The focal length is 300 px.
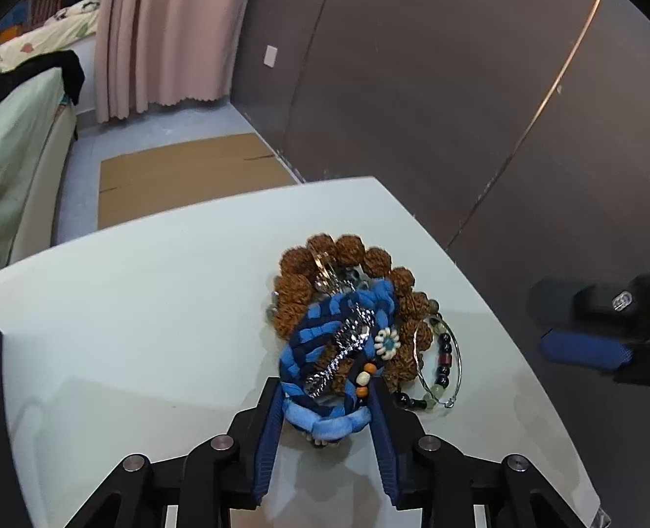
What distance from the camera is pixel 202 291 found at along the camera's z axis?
15.6cm

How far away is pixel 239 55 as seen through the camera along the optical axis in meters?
1.240

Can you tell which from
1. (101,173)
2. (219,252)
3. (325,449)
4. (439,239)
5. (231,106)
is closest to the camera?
(325,449)

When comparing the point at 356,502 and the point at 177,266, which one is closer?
the point at 356,502

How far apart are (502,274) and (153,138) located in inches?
52.95

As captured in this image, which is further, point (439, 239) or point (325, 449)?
point (439, 239)

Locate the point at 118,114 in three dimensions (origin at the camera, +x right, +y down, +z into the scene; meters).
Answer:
(-0.956, -0.754, 1.054)

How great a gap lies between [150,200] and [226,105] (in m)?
0.899

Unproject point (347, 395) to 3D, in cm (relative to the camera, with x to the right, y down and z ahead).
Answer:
(0.9, 5.2, 11.2)

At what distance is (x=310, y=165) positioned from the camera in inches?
38.75

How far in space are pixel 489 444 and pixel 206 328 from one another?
17.5cm

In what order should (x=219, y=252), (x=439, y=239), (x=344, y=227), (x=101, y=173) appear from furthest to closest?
(x=101, y=173) → (x=439, y=239) → (x=344, y=227) → (x=219, y=252)

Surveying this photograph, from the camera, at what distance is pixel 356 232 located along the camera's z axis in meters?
0.219

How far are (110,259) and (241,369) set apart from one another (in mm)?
110

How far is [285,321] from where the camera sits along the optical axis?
0.137 metres

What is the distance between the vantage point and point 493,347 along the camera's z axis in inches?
7.11

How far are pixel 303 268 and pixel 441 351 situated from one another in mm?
94

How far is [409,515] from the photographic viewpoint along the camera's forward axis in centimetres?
10.2

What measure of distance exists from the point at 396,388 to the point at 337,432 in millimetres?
51

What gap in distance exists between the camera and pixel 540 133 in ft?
1.266

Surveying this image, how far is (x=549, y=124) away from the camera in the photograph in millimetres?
365

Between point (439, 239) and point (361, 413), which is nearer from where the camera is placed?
point (361, 413)

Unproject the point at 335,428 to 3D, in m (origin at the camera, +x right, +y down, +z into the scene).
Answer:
(0.004, 0.058, 0.095)
